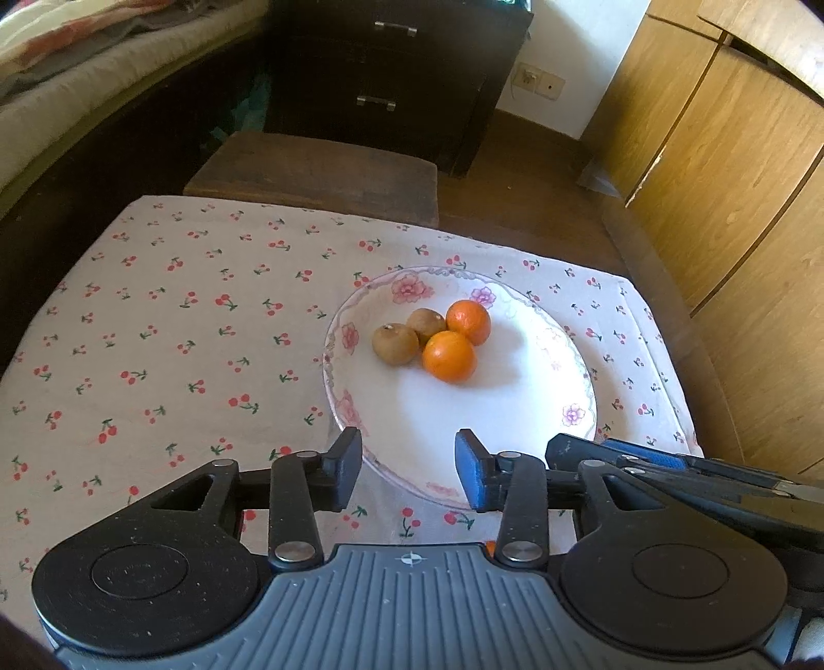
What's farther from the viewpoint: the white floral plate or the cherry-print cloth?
white floral plate
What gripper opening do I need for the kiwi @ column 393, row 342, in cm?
2.9
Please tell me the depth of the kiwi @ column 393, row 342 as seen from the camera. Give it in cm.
24.6
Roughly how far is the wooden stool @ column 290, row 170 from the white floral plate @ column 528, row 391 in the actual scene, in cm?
33.8
